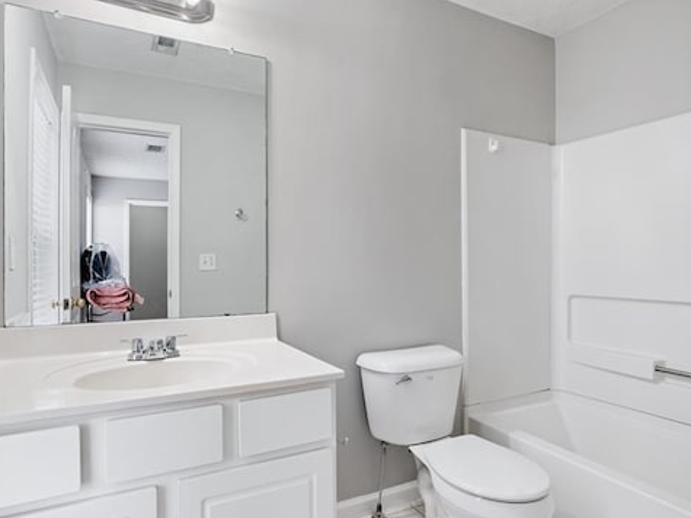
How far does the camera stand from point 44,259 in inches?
52.9

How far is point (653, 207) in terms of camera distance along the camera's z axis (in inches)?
84.3

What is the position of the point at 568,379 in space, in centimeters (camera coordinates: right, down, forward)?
(118, 65, 244)

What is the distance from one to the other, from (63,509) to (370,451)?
128cm

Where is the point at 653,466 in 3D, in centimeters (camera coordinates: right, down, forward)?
(136, 92, 205)

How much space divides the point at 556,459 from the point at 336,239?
122 centimetres

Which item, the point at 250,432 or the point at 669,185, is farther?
the point at 669,185

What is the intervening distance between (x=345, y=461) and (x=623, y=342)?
148 cm

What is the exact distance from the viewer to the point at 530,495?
138cm

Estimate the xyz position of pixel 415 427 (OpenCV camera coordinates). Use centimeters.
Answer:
(28, 68, 178)

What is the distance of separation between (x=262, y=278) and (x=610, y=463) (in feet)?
6.18

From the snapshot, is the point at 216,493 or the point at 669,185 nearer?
the point at 216,493

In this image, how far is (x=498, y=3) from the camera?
2193mm

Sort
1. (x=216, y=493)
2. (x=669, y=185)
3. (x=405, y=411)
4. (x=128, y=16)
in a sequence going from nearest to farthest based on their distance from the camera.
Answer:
(x=216, y=493), (x=128, y=16), (x=405, y=411), (x=669, y=185)

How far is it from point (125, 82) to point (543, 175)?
6.96ft

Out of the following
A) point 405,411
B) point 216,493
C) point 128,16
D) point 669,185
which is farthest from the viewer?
point 669,185

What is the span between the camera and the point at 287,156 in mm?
1697

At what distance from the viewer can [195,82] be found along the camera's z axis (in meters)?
1.55

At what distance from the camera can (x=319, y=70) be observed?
70.0 inches

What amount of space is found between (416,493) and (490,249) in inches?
48.0

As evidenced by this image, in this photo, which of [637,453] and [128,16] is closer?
[128,16]

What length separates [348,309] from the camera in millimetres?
1839

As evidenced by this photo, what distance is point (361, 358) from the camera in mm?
1807
